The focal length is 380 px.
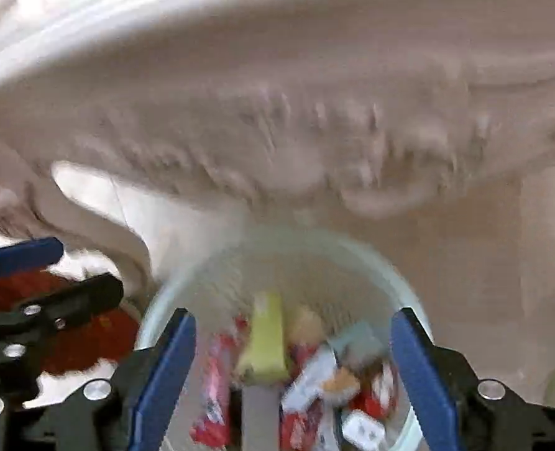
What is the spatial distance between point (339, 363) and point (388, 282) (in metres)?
0.10

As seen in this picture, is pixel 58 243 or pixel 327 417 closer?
pixel 58 243

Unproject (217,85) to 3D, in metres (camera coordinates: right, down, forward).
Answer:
(-0.031, -0.070, 0.181)

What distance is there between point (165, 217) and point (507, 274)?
59.6 centimetres

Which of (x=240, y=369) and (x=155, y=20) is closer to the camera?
(x=155, y=20)

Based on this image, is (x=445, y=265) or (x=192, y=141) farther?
(x=445, y=265)

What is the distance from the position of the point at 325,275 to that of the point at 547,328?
332 millimetres

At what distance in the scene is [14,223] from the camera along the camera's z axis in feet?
1.26

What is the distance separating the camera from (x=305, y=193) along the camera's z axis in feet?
0.83

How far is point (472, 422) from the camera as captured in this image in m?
0.06

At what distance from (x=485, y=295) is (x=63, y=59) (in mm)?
527

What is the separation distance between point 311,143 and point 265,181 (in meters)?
0.05

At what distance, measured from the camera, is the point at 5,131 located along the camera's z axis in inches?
11.65

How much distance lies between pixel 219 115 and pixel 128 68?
0.188 ft

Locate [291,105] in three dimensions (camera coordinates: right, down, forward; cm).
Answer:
(0.7, -6.1, 18.8)

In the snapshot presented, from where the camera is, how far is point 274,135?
211 millimetres

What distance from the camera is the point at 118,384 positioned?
7.7 cm

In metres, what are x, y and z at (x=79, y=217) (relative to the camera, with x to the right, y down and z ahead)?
(-0.261, -0.010, 0.454)

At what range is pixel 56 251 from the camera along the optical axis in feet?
0.70

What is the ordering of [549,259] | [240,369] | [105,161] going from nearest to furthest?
1. [105,161]
2. [240,369]
3. [549,259]

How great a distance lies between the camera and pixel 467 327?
44.9 centimetres

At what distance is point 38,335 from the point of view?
106 mm

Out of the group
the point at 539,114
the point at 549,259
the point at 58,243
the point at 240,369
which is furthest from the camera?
the point at 549,259
